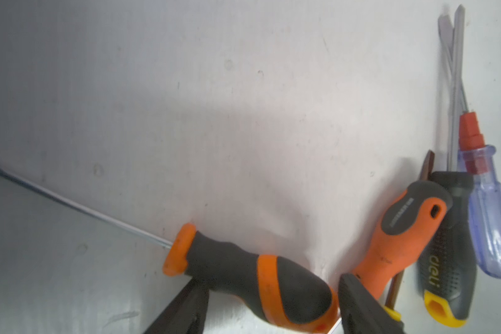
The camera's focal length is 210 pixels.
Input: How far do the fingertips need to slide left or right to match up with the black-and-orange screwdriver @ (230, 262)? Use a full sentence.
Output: Compared with the fingertips, the black-and-orange screwdriver @ (230, 262) sits off to the side by 0.5 inches left.
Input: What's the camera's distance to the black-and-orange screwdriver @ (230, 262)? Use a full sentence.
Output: The black-and-orange screwdriver @ (230, 262) lies at roughly 3.3 inches from the camera.
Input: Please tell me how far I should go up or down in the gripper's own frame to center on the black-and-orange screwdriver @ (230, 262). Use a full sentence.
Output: In the eye-in-hand camera, the up/down gap between the gripper's aim and the black-and-orange screwdriver @ (230, 262) is 0.6 inches up.
